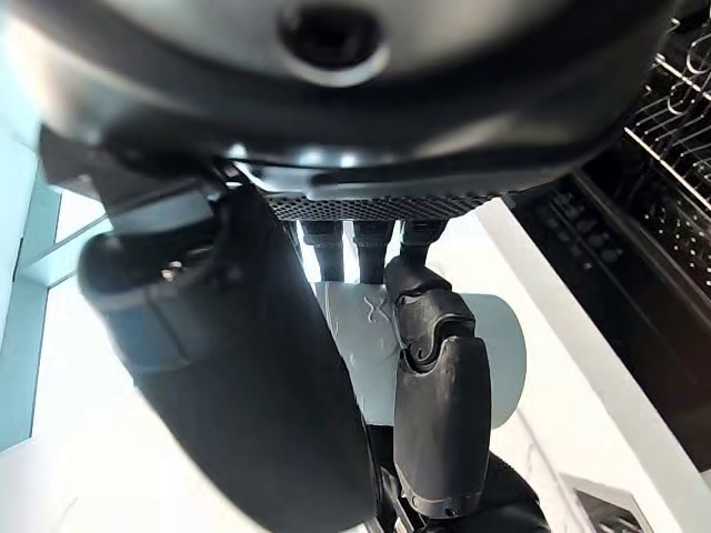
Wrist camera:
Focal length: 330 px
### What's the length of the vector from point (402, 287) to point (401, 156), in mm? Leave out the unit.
79

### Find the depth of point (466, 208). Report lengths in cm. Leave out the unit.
8.5

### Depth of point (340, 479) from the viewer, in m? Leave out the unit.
0.084

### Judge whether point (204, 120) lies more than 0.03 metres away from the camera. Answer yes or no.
Yes.

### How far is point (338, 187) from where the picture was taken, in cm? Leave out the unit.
6.1

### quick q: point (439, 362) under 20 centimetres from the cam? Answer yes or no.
Yes.

